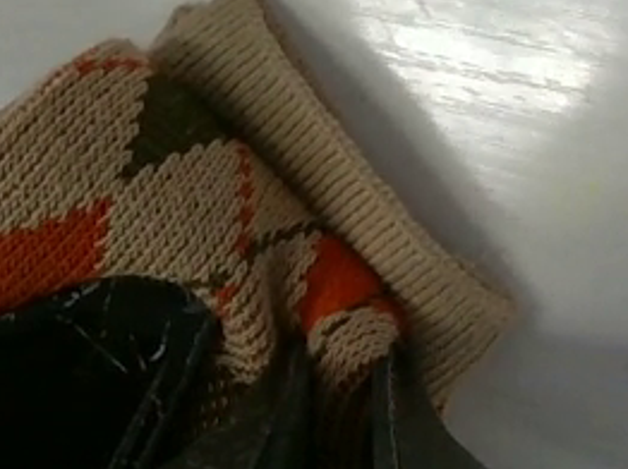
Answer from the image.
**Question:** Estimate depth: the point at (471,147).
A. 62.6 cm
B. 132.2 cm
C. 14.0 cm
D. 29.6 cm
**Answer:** C. 14.0 cm

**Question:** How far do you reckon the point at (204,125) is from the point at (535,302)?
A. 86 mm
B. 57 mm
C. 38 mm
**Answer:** B. 57 mm

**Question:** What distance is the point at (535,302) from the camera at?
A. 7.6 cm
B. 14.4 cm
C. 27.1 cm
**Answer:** B. 14.4 cm

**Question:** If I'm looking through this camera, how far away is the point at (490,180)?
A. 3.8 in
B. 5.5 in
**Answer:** B. 5.5 in

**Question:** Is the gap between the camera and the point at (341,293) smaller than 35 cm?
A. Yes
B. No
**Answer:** A. Yes

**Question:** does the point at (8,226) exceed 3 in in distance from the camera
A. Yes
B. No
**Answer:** A. Yes

